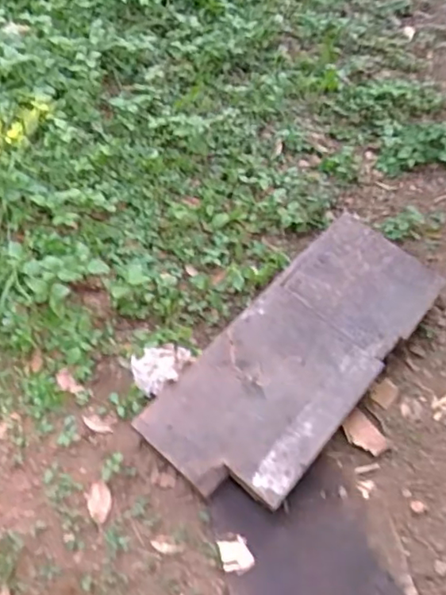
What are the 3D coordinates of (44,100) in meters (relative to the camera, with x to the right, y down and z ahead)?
(-0.428, -0.472, 1.317)

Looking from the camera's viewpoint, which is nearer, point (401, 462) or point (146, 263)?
point (401, 462)

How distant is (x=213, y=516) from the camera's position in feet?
3.25

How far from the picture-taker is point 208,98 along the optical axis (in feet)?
4.70

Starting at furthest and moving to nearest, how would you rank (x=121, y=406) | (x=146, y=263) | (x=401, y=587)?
1. (x=146, y=263)
2. (x=121, y=406)
3. (x=401, y=587)

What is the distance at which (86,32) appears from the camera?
139.3 cm

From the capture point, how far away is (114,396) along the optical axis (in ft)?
3.52

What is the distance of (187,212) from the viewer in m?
1.29

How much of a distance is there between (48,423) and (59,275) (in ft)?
0.93

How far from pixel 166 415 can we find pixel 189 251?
383 millimetres

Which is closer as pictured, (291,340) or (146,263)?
(291,340)

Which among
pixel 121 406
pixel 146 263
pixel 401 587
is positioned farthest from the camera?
pixel 146 263

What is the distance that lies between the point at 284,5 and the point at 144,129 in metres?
0.54

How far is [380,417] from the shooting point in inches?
43.86

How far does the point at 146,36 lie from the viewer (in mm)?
1416

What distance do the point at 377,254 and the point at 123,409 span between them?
61.1 cm

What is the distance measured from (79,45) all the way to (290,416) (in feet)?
3.26

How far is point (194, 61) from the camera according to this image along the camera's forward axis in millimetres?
1438

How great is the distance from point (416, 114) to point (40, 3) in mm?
1026

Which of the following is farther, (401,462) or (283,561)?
(401,462)

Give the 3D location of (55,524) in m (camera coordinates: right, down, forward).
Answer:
(-0.277, 0.374, 0.948)

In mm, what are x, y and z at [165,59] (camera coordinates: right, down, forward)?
(-152, -630, 1457)

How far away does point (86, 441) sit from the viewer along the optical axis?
40.39 inches
